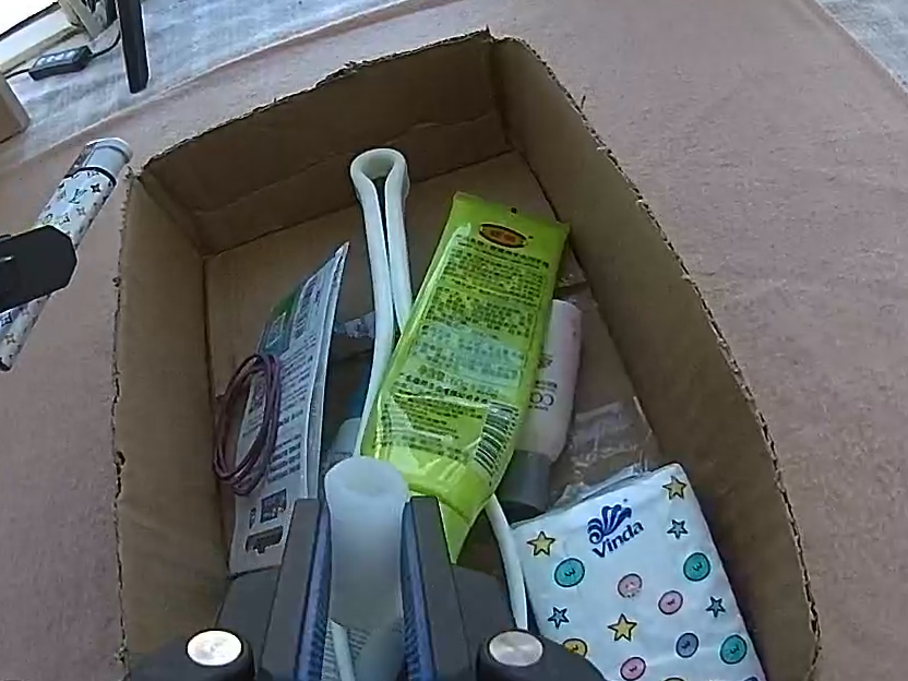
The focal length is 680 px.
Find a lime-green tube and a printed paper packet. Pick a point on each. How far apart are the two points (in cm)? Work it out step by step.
Lime-green tube: pixel (470, 353), depth ~ 19.7 cm
Printed paper packet: pixel (301, 374), depth ~ 21.6 cm
Difference in the image plane ~ 5.2 cm
Depth difference = 21.6 - 19.7 = 1.9 cm
Straight-line distance = sqrt(difference in the image plane**2 + depth difference**2) = sqrt(5.2**2 + 1.9**2) = 5.5 cm
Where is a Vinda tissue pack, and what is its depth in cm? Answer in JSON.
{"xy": [640, 582], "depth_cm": 15.8}
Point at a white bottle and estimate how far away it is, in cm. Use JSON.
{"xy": [554, 385], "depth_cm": 21.1}
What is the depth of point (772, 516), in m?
0.138
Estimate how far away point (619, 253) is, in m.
0.207
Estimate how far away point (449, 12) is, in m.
0.368
